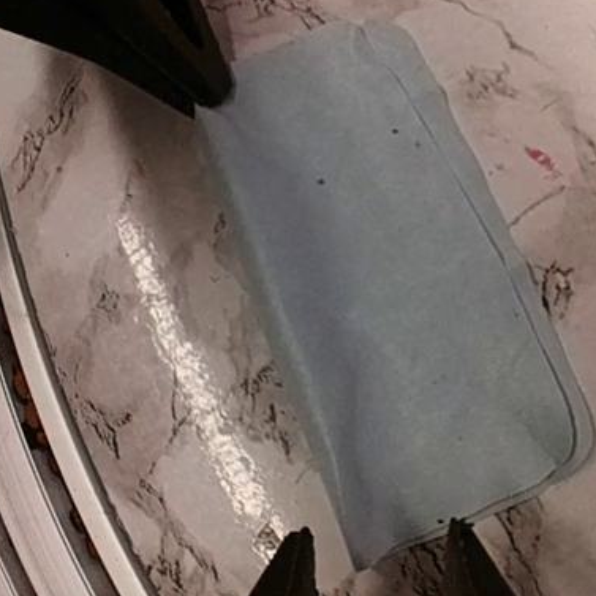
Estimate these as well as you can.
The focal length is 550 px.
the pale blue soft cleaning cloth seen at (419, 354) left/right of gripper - Right.
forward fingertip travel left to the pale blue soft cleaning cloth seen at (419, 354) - 4.7 centimetres.
